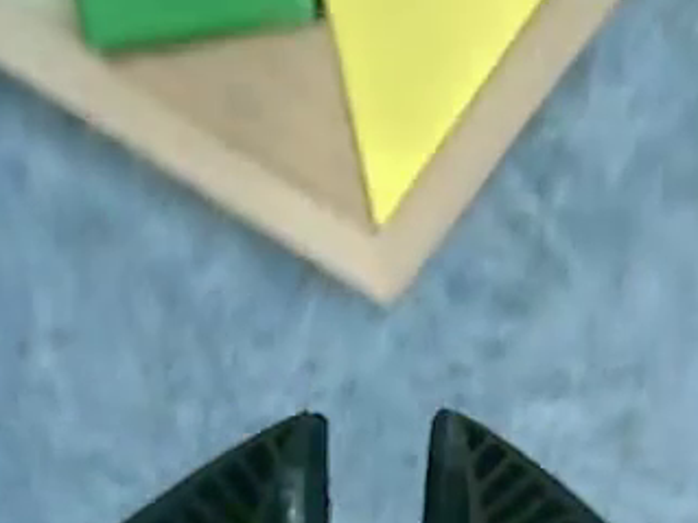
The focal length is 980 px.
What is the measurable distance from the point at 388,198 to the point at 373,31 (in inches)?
1.04

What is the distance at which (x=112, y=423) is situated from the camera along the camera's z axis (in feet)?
0.598

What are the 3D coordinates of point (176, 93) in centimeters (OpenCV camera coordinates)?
(-2.7, -2.6, 15.4)

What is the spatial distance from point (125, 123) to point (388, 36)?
0.142ft

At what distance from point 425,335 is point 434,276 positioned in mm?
11

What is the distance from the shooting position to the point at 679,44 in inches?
6.27

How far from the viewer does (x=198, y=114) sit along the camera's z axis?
155 mm

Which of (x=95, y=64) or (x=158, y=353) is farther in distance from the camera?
(x=158, y=353)

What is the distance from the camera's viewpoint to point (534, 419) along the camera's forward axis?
180mm

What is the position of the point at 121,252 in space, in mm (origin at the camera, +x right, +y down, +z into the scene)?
(-39, -2, 172)

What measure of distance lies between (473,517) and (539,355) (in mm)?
76

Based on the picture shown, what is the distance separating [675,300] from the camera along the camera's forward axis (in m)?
0.172

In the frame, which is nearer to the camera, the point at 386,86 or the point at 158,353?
the point at 386,86

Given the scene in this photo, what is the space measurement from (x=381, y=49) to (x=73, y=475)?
98 millimetres

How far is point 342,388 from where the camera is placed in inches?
7.04

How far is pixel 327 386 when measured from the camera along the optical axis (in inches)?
7.04

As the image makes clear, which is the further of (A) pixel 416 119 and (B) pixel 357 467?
(B) pixel 357 467

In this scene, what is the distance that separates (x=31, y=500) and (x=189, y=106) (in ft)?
0.273

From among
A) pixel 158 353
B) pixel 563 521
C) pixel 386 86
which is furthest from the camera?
pixel 158 353

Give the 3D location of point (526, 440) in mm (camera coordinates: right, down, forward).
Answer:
(33, 33, 181)

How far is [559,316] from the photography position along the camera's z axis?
0.174m

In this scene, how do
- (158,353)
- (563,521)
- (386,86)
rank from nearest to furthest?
(563,521)
(386,86)
(158,353)

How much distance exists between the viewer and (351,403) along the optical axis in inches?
7.08
